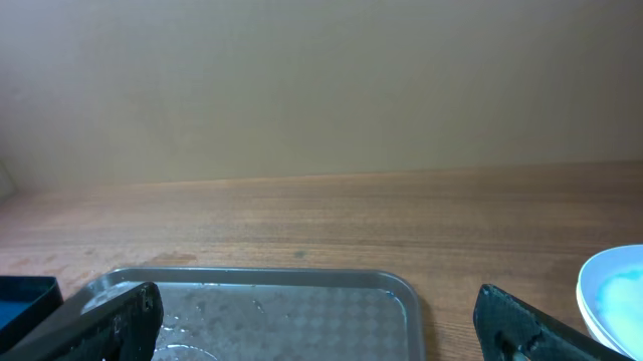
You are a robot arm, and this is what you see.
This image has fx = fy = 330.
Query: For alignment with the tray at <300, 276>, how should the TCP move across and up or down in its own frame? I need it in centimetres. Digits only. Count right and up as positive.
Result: (-2.2, -18.4)
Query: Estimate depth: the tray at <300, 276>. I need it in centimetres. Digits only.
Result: 37.3
